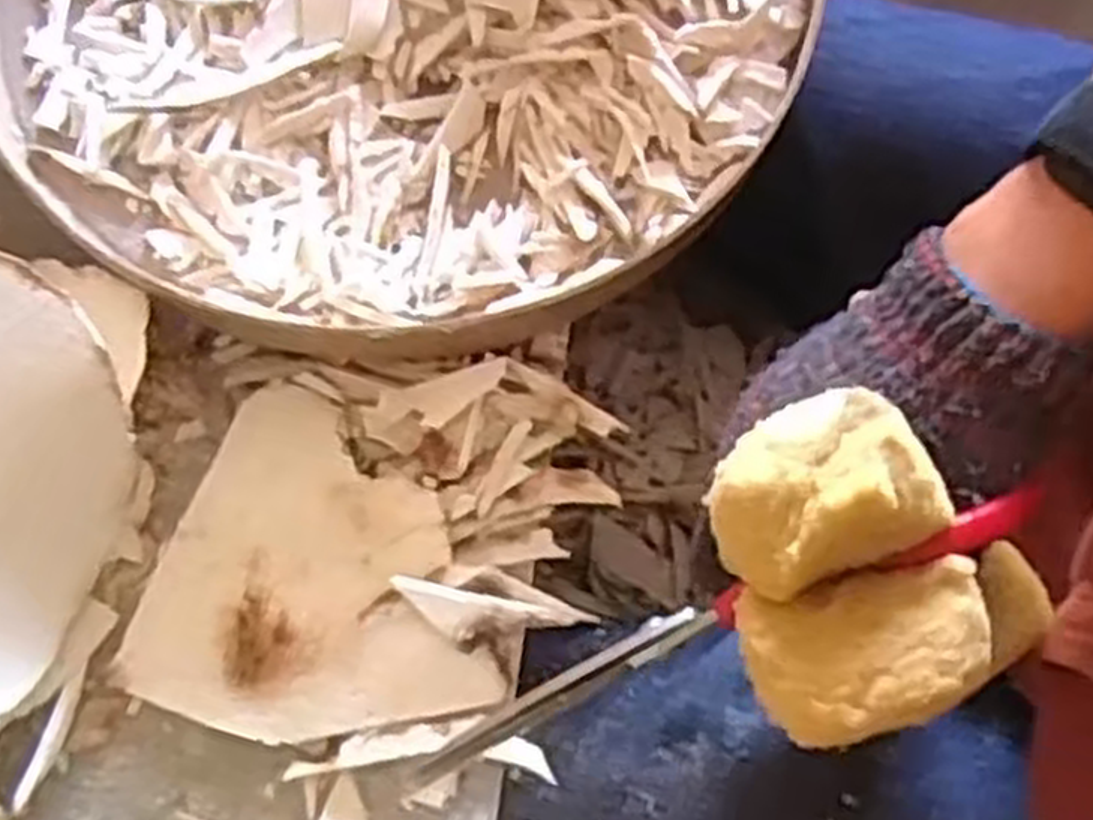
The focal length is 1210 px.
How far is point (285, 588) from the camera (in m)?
0.387
